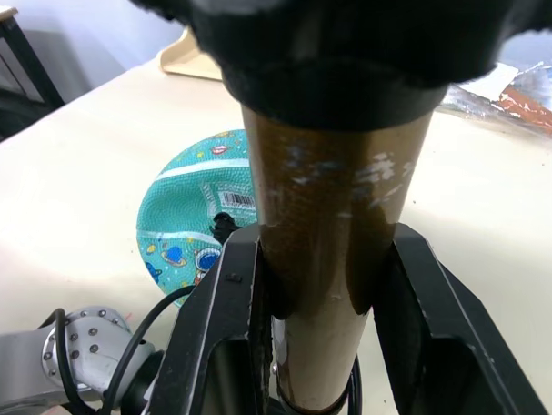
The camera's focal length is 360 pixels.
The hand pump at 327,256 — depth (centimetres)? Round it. 6 centimetres
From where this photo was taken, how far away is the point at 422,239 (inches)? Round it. 3 inches
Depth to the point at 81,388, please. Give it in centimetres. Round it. 23 centimetres
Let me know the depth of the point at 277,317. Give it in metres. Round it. 0.08 metres
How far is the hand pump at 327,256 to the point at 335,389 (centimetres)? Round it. 6 centimetres
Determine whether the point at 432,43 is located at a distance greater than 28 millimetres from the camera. yep
